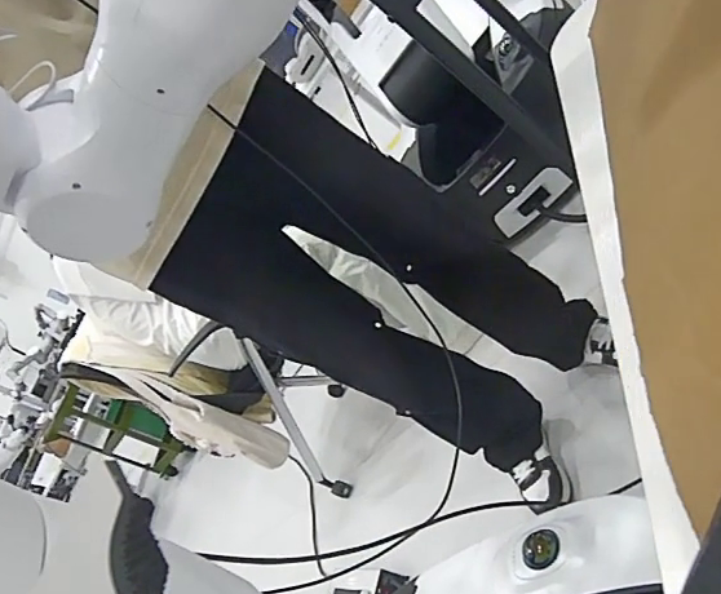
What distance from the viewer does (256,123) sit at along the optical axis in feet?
2.57

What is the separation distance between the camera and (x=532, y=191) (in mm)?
1485

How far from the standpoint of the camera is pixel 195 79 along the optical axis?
452mm

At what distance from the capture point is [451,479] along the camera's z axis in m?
1.39

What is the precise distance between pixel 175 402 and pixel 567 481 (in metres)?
1.10

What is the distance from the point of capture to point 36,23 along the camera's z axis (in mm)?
701

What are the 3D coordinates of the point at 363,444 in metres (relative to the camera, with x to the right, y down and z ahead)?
(-0.004, 0.444, 1.796)

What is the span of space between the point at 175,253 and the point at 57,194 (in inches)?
10.93

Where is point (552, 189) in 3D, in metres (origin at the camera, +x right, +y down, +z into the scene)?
(0.447, -0.249, 1.490)

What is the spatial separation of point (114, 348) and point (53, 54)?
1.06 meters

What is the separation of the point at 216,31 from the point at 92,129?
12.8 cm

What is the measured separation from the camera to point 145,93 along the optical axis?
460 millimetres

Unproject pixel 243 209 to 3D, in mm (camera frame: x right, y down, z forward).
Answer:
(-143, -97, 812)

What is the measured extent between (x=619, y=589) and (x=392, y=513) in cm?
109.7

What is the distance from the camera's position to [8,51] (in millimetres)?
689

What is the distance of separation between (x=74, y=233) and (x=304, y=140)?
0.33m

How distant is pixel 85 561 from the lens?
0.10m

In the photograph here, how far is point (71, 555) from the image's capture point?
0.10 metres
